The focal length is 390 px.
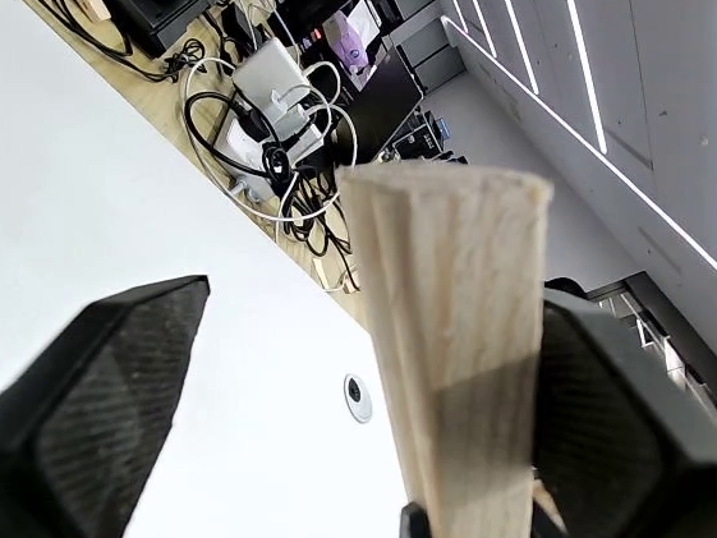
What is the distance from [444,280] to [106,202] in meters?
0.29

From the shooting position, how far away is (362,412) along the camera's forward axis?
1.480 ft

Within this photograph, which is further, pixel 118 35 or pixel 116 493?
pixel 118 35

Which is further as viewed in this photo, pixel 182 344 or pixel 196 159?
pixel 196 159

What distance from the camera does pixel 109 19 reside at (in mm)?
387

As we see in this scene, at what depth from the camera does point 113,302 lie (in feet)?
0.21

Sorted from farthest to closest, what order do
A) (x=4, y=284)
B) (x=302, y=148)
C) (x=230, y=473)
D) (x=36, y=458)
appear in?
(x=302, y=148) → (x=230, y=473) → (x=4, y=284) → (x=36, y=458)

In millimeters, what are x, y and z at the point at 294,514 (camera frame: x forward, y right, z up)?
(293, -49, -188)

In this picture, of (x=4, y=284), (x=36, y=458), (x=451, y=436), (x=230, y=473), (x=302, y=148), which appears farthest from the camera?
(x=302, y=148)

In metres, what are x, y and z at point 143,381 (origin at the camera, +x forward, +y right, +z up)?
(0.066, -0.037, -0.019)

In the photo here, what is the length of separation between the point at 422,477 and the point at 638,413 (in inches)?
1.51

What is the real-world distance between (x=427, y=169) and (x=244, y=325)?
310 mm

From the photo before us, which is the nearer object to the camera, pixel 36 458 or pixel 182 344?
pixel 36 458

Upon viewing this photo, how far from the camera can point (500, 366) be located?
0.204 ft

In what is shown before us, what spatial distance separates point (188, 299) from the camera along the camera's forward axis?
0.09 meters

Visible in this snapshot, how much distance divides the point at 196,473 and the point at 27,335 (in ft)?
0.41

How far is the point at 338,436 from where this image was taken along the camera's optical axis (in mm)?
390

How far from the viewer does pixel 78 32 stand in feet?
1.10

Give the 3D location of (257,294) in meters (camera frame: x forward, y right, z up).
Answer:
(0.379, -0.100, -0.025)

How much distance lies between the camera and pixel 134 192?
0.30 meters

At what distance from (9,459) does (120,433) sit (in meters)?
0.02

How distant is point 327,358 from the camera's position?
1.449 feet

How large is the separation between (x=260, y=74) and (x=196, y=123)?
116 mm
